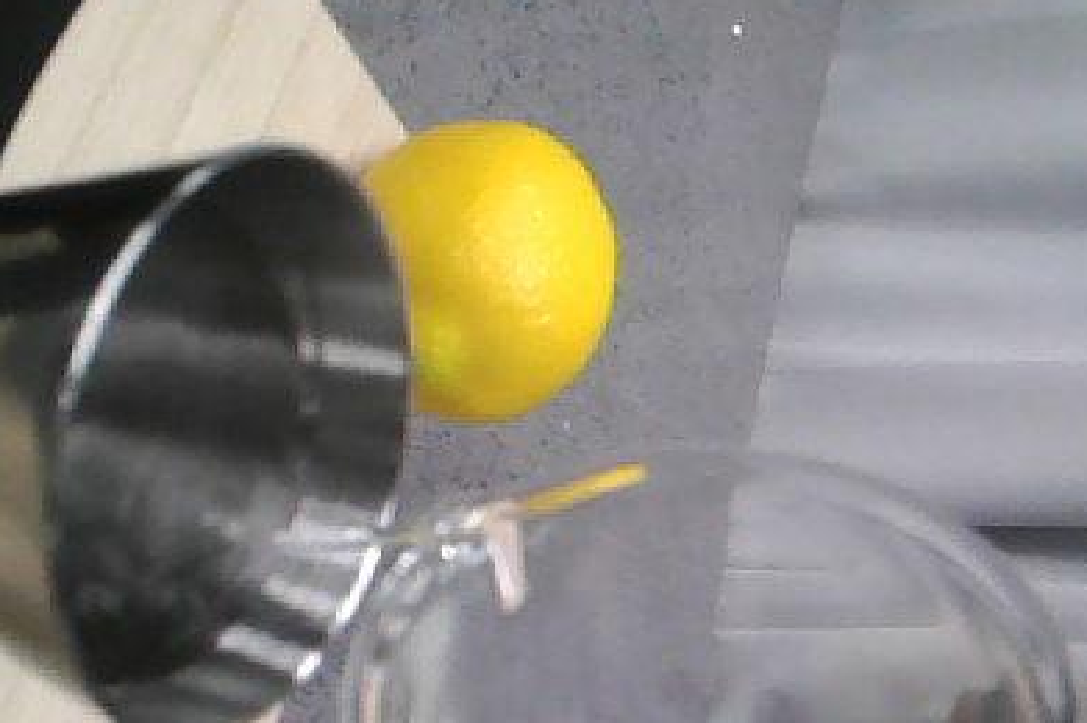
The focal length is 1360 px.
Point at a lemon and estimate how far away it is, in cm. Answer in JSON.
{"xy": [499, 221], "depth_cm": 29.8}
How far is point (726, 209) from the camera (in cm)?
64.9
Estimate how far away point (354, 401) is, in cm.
12.7
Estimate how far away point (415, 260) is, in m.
0.29
